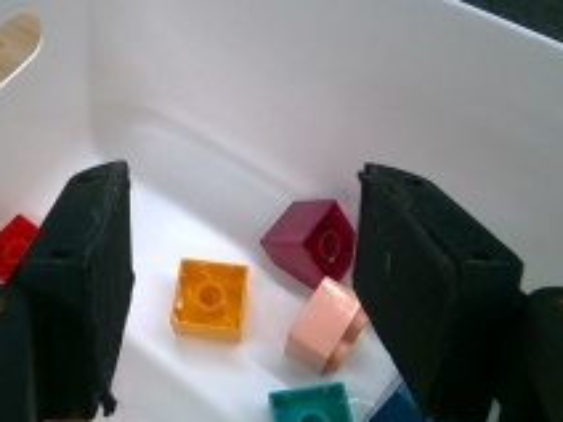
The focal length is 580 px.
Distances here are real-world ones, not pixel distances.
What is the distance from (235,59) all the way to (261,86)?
0.056 ft

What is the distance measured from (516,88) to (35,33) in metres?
0.317

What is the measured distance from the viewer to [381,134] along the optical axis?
0.805ft

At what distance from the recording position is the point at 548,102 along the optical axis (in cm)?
19.1

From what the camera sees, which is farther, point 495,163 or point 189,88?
point 189,88

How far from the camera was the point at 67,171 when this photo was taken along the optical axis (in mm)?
307

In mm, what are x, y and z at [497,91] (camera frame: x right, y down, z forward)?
(69, -39, 198)

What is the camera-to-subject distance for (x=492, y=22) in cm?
18.1

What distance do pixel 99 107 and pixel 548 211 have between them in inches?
8.64

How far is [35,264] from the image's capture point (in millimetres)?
71

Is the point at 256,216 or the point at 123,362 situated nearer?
the point at 123,362

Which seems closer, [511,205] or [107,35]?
[511,205]

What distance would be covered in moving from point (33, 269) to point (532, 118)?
0.569 feet

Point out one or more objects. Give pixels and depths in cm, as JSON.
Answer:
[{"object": "bin", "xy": [195, 43], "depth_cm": 26.7}]

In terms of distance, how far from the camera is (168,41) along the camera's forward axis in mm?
274

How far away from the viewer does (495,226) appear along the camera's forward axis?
24.5 centimetres

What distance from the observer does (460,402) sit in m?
0.086

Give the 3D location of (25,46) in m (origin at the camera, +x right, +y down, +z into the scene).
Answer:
(-0.176, -0.113, 0.372)
